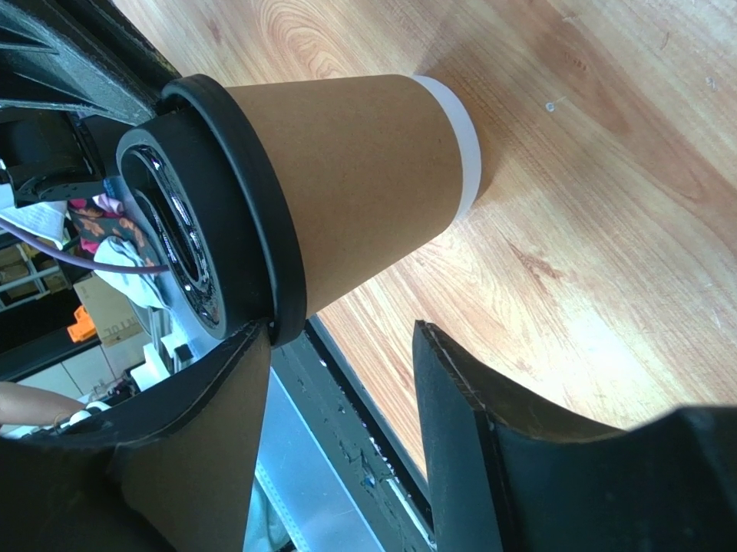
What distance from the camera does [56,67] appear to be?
15.0 cm

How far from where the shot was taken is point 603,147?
15.6 centimetres

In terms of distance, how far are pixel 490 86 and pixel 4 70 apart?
0.556ft

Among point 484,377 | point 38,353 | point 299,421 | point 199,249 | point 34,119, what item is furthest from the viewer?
point 38,353

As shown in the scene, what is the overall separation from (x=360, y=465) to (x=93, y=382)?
4.16 m

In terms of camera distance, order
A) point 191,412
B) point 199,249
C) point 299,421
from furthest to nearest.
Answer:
point 299,421, point 199,249, point 191,412

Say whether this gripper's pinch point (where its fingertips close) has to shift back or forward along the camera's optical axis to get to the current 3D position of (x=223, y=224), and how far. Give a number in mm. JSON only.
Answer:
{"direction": "back", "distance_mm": 27}

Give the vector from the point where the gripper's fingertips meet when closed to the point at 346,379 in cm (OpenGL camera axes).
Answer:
(-0.9, -6.8, -25.3)

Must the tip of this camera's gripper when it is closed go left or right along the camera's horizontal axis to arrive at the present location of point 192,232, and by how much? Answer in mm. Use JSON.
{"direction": "left", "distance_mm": 39}

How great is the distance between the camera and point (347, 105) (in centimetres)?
15.0

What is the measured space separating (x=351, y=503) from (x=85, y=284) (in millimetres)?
3942

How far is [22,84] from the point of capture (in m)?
0.16

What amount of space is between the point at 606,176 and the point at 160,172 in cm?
13.4

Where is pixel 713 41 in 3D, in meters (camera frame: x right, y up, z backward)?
(0.084, 0.057, -0.124)

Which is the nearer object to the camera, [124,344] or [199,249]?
[199,249]

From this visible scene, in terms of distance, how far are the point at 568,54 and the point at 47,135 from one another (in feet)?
1.47

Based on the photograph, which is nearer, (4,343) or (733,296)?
(733,296)

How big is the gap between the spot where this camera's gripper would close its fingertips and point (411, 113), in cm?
7.5

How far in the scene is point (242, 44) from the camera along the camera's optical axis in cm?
30.2

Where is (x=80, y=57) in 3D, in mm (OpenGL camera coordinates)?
(-85, 65, -140)

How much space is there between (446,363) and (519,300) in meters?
0.11

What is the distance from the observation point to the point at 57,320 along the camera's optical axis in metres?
4.05

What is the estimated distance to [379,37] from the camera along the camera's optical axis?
209mm

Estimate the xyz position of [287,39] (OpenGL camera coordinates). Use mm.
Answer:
(-44, 127, -263)

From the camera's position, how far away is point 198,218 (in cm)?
12.1

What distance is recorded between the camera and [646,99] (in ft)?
0.46

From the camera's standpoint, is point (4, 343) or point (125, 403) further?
point (4, 343)
